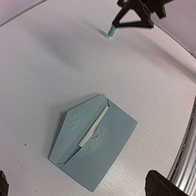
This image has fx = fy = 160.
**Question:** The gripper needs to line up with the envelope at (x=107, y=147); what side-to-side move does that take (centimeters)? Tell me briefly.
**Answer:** 7.2 centimeters right.

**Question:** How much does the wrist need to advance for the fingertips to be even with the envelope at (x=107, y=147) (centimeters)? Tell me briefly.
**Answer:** Close to 23.3 centimeters.

